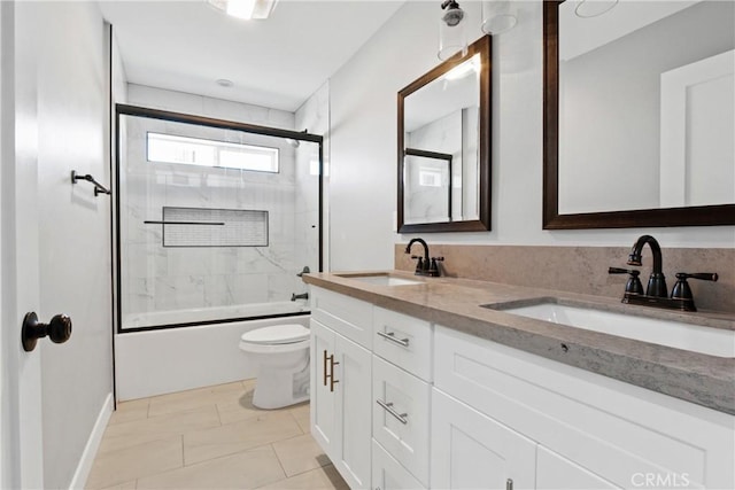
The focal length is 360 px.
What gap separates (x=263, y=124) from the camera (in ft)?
12.1

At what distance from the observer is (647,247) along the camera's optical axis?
1.06 m

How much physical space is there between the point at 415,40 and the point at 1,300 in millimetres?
2089

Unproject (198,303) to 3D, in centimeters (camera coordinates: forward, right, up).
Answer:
(321, -153, -53)

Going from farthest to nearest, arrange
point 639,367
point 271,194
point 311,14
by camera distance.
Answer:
point 271,194 → point 311,14 → point 639,367

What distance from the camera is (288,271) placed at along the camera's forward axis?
3.49 m

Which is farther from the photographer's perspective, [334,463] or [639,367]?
[334,463]

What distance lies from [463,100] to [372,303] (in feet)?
3.57

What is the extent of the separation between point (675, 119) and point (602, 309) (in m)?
0.57

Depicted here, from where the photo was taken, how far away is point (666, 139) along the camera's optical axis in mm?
1016

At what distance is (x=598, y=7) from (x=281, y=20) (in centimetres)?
178

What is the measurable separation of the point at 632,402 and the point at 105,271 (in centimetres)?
253

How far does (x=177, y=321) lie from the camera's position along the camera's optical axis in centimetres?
300

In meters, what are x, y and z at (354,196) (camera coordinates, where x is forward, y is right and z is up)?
(2.67, -0.10, 0.36)

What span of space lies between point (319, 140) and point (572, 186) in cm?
241

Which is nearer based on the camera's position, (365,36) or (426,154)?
(426,154)

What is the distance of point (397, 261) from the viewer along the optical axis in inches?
83.7

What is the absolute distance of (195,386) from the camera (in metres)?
2.60

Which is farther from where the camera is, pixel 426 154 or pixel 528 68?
pixel 426 154

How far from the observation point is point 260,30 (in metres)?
2.33

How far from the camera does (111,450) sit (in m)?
1.81

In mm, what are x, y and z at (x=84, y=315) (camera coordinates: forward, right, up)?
(1607, -1276, -316)

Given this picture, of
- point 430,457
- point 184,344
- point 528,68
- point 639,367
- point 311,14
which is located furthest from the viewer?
point 184,344
